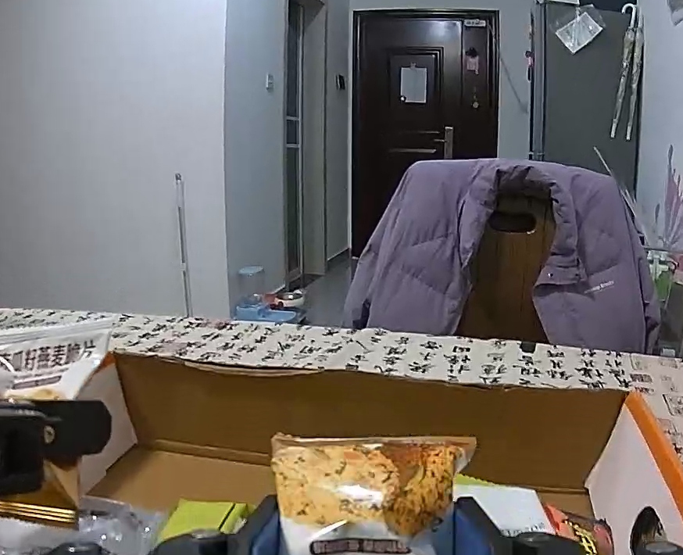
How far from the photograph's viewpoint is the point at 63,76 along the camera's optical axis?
9.314 feet

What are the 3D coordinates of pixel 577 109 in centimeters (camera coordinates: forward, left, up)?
(271.7, -117.7, 89.6)

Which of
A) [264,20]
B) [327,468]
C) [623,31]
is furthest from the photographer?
[264,20]

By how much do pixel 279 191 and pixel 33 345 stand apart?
334.3 cm

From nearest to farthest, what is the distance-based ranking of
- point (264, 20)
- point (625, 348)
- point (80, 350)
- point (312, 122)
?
1. point (80, 350)
2. point (625, 348)
3. point (264, 20)
4. point (312, 122)

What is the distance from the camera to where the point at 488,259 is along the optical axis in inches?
45.13

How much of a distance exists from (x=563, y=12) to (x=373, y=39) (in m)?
2.179

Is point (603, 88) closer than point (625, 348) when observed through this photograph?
No

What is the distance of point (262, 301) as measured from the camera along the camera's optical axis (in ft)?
10.095

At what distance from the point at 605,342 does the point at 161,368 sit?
0.905 meters

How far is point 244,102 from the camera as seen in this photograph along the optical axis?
293.1 cm

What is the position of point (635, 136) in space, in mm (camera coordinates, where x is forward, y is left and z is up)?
(2646, -1470, 771)

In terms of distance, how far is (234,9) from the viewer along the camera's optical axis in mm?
2677

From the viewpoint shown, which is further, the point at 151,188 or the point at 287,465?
the point at 151,188

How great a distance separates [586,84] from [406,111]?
6.852 ft

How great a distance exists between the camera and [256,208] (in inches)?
125.69

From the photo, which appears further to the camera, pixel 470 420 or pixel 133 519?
pixel 470 420

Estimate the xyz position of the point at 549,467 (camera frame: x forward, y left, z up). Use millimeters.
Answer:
(311, -122, -109)

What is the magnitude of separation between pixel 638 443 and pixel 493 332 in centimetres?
89.7

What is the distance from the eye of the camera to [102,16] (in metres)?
2.715

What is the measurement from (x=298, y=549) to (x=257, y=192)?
10.329 ft

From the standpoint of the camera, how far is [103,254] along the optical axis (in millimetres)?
2991

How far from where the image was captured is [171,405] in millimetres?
362
